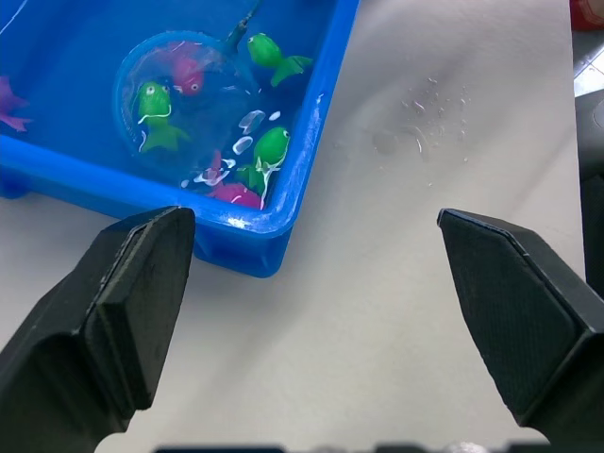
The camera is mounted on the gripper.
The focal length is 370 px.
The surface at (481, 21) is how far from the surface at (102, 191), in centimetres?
Around 31 cm.
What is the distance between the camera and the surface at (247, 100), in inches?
Around 8 in.
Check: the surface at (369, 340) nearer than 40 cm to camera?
Yes.
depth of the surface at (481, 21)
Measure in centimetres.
Around 29 cm.
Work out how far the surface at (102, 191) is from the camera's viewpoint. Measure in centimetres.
Around 14 cm.
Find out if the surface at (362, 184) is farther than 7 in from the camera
Yes.
